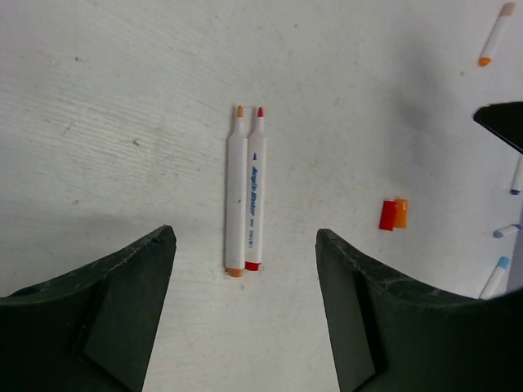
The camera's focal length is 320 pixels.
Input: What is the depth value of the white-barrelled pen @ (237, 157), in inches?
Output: ~8.4 in
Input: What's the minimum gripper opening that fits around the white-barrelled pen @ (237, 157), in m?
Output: ~0.014 m
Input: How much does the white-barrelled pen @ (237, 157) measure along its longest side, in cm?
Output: ~11.3 cm
